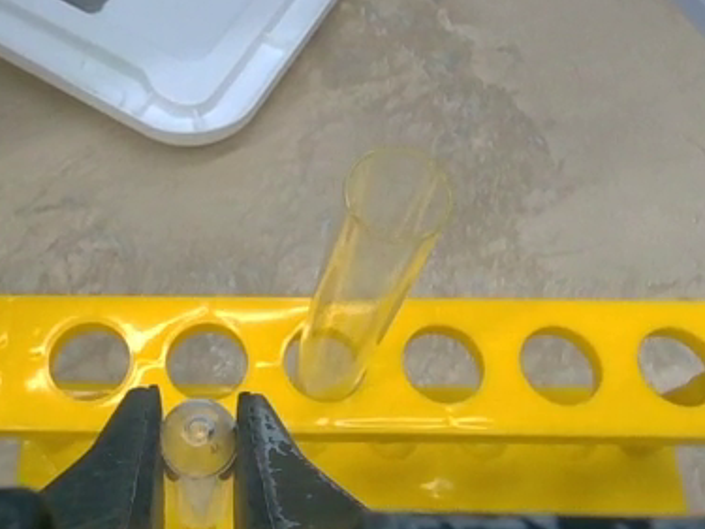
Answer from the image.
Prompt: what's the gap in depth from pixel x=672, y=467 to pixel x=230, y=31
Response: 9 centimeters

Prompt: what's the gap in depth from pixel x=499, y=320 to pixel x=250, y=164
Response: 12 centimeters

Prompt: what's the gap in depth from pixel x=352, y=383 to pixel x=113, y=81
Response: 13 centimeters

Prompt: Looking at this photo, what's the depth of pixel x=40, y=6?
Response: 36 centimeters

